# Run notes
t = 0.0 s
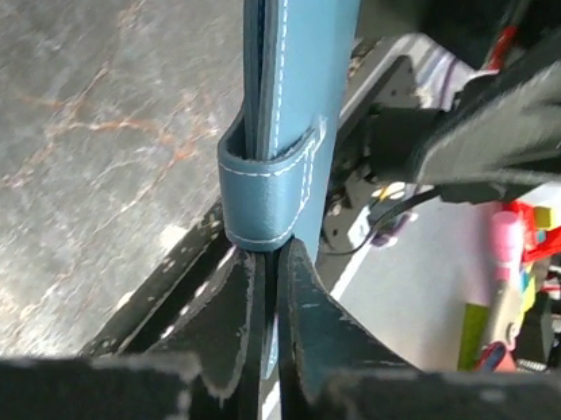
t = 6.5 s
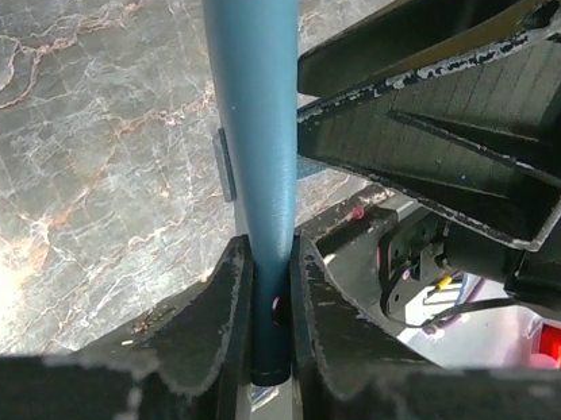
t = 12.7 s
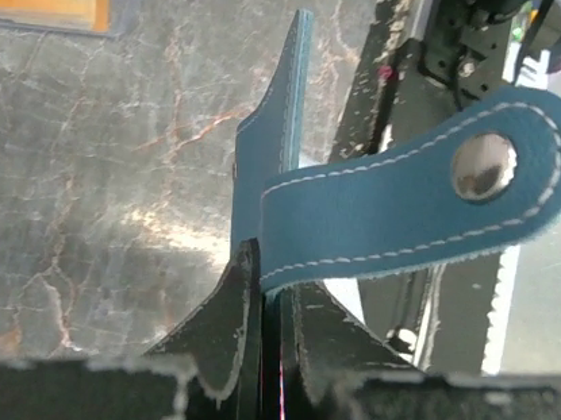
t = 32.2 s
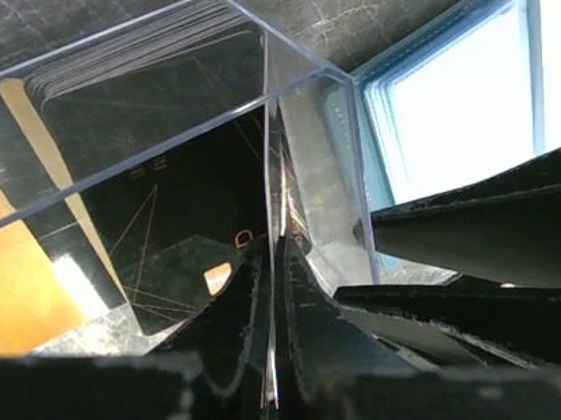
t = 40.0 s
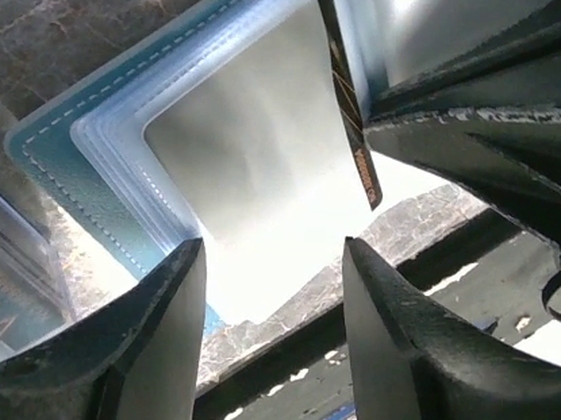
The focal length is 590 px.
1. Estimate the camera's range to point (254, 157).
155 mm
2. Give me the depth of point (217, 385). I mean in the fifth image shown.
255 mm
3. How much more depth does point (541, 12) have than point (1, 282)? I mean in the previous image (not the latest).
27 mm
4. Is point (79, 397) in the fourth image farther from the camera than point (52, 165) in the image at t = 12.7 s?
No
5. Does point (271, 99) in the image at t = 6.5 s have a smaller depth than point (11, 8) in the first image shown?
Yes
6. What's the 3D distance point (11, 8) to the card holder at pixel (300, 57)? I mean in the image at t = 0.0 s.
177 mm
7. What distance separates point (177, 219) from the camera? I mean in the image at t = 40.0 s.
157 mm
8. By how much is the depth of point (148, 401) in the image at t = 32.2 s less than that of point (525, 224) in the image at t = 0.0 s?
776 mm
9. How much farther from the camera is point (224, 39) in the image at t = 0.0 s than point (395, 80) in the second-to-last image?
161 mm
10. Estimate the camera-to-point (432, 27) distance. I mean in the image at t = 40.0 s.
147 mm
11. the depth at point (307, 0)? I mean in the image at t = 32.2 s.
173 mm
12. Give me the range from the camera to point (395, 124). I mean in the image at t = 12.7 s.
416 mm
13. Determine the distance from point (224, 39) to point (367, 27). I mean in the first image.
134 mm
